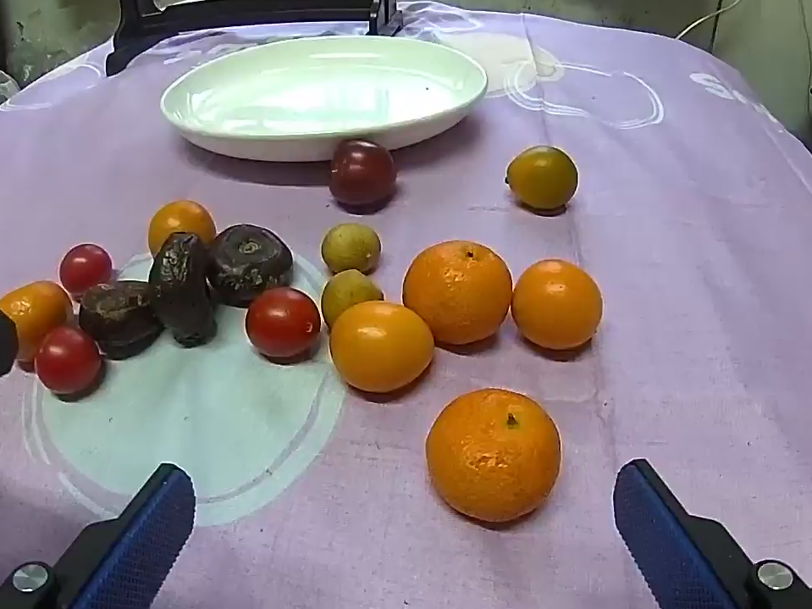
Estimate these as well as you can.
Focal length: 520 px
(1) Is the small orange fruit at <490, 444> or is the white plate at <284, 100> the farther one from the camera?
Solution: white plate
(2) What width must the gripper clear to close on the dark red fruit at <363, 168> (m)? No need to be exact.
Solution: 0.04
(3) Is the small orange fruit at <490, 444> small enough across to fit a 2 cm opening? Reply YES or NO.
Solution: NO.
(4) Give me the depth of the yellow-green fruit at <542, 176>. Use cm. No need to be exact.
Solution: 28
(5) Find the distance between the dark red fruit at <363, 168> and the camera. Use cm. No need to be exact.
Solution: 28
